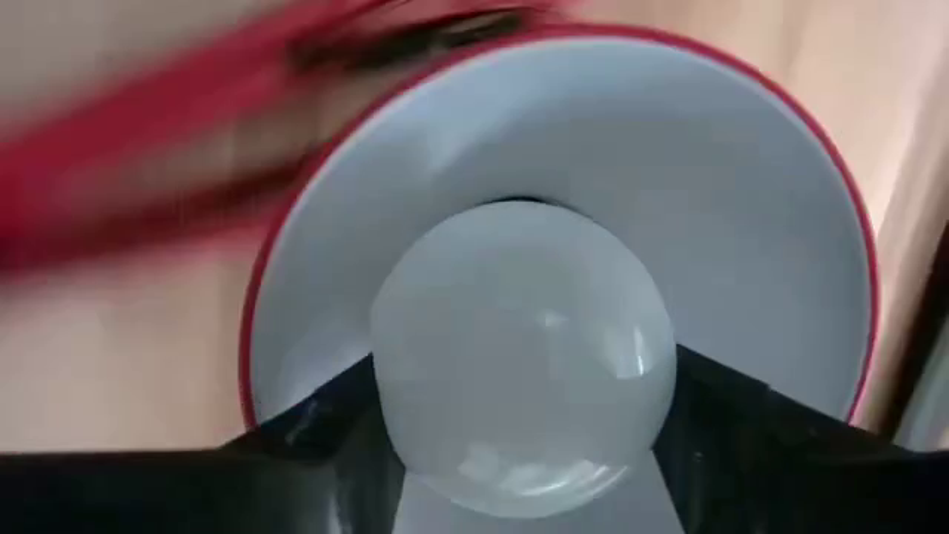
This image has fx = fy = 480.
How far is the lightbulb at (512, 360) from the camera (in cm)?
8.1
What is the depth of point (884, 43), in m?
0.257
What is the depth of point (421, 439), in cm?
7.8
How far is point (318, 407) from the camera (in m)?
0.069
